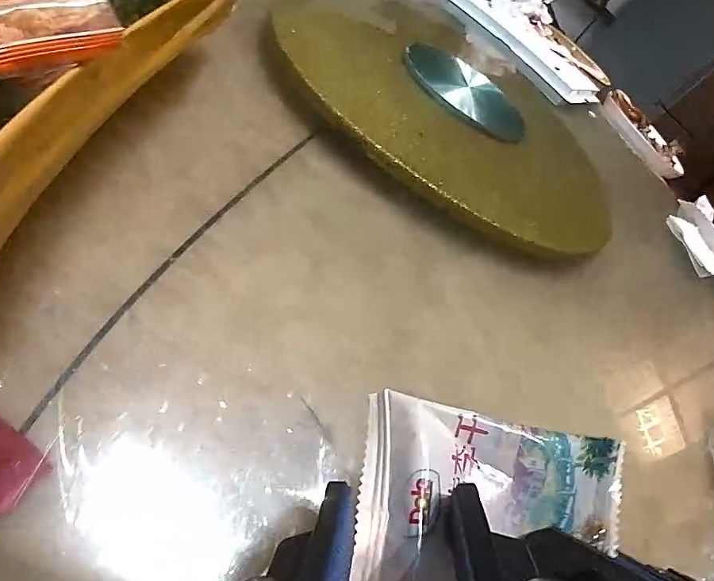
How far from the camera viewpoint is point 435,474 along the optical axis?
0.124 meters

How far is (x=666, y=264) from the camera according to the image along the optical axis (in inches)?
18.13

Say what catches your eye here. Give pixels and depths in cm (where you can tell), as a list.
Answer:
- gold tray (36, 128): 10.2 cm
- round glass-topped table (218, 279)
- gold glitter turntable (448, 152): 30.0 cm

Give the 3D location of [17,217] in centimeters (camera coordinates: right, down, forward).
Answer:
(-9.9, -2.5, 11.7)

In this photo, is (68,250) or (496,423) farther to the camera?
(68,250)

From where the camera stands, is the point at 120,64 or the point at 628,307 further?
the point at 628,307

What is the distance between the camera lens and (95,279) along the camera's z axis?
0.165 meters

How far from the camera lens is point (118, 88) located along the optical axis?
0.481 feet

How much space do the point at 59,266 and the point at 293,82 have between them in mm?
179

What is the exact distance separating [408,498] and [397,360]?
94 millimetres

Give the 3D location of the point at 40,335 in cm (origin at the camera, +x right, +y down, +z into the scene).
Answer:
(-11.0, 1.1, 14.4)

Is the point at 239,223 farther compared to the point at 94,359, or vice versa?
the point at 239,223

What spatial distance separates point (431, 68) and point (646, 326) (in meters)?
0.273

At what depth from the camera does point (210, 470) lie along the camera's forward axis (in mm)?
147

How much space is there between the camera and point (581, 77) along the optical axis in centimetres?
65.9

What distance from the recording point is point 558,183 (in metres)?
0.369

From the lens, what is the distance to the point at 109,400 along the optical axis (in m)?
0.144

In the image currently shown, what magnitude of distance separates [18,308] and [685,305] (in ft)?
1.795
